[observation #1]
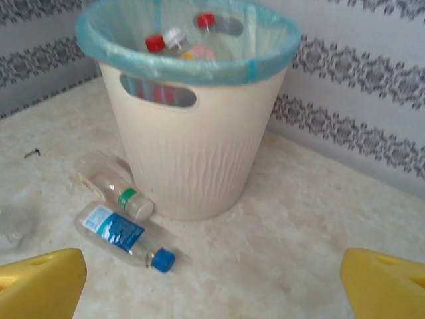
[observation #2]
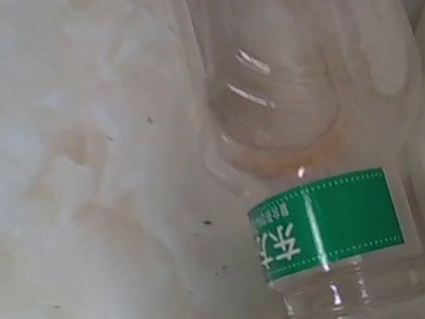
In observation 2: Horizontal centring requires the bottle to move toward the left.
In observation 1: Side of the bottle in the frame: left.
